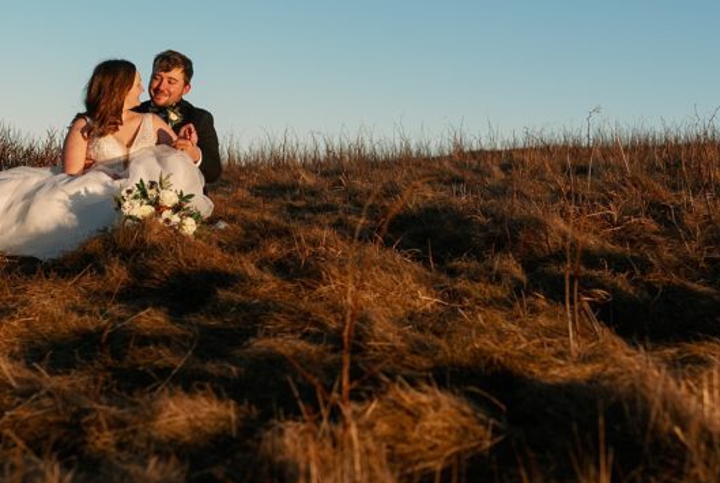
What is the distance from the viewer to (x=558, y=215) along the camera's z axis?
5.95 meters

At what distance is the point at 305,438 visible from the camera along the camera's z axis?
2.64 meters

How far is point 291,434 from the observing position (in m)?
2.65

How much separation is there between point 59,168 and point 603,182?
4567mm

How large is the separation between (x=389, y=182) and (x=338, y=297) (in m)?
4.20

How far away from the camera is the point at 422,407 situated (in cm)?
285

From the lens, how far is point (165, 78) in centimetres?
751

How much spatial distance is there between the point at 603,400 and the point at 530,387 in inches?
13.3

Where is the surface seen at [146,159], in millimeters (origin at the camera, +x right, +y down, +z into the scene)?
(-1621, -623, 7030)

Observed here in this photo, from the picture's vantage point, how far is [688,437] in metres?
2.49

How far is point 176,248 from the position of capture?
564 centimetres

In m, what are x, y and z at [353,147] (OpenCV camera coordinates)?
(-0.08, -1.26, 12.21)

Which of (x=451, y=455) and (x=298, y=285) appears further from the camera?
(x=298, y=285)

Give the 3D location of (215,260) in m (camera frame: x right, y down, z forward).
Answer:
(-0.84, 0.11, 5.41)

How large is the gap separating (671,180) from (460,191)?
1749 millimetres

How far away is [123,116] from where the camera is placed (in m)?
7.37

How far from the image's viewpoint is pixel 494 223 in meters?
6.08

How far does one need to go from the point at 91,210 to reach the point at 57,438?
12.8 ft

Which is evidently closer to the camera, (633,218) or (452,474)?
(452,474)

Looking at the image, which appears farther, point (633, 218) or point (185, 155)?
point (185, 155)

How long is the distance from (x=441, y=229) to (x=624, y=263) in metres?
1.50

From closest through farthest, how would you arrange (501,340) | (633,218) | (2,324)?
(501,340)
(2,324)
(633,218)

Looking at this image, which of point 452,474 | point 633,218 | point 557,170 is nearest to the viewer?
point 452,474
